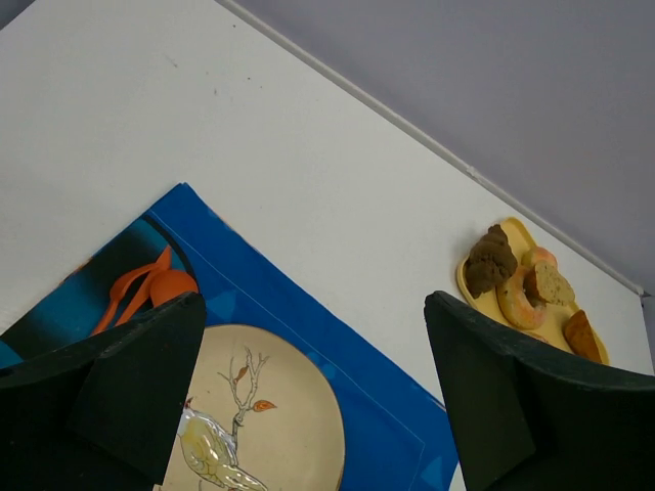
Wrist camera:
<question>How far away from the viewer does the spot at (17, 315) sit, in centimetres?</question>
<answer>29.5</answer>
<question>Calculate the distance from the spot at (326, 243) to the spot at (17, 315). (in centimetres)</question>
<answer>29.2</answer>
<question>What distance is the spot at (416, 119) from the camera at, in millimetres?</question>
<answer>652</answer>
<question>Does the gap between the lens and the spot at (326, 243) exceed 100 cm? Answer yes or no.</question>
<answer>No.</answer>
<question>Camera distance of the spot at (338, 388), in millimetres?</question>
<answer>404</answer>
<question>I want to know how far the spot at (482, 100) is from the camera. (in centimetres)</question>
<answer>60.1</answer>
